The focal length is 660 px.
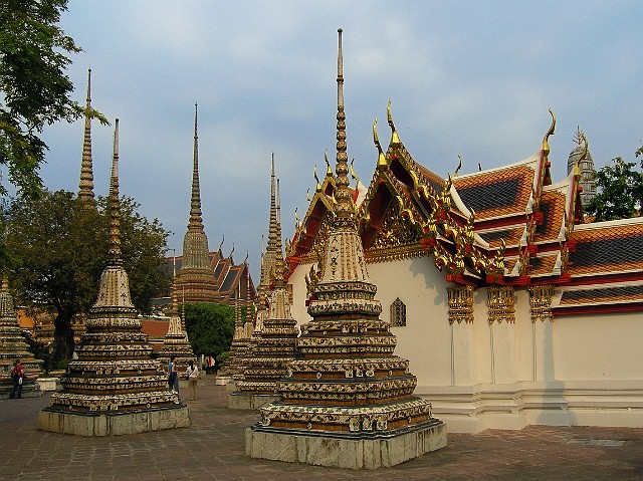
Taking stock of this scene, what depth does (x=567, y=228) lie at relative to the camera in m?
15.2

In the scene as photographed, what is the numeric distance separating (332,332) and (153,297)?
102 feet

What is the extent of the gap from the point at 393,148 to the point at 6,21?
8.51m

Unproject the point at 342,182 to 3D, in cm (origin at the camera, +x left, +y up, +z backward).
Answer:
(-34, 97, -1098)

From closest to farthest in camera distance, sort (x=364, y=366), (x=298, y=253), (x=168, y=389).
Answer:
1. (x=364, y=366)
2. (x=168, y=389)
3. (x=298, y=253)

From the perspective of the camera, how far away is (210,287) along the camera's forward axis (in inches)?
2480

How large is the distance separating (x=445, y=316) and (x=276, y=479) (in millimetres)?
6427

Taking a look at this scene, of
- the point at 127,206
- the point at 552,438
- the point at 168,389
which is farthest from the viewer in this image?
the point at 127,206

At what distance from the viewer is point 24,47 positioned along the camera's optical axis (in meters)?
12.4

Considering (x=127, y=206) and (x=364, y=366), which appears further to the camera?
(x=127, y=206)

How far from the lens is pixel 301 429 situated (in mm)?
9945

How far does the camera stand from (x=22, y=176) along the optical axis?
492 inches

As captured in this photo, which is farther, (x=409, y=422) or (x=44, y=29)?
(x=44, y=29)

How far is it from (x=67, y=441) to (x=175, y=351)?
20.1m

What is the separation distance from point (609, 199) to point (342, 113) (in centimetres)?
1699

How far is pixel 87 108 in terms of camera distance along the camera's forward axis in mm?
14891

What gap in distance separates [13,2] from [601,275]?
13.9m

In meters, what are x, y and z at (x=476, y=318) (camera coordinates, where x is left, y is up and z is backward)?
(-3.38, -1.71, -14.41)

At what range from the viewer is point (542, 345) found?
47.3ft

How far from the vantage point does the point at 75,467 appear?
32.5ft

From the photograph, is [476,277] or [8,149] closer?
[8,149]

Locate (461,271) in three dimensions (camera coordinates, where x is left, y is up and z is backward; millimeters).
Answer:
(-2836, -630, -13383)

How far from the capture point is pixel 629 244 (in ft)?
48.5
